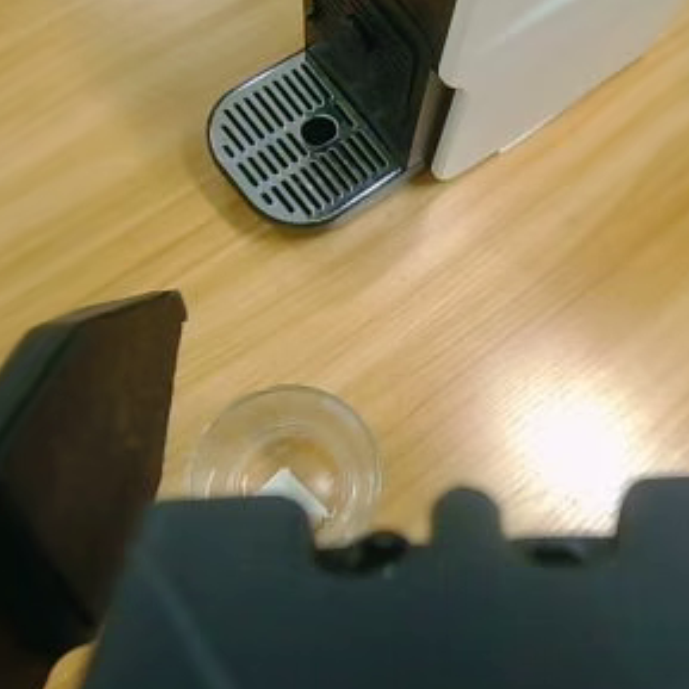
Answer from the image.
> Grasp planning: width of the ribbed metal drip tray at pixel (289, 139) (cm)? Number only.
7.3
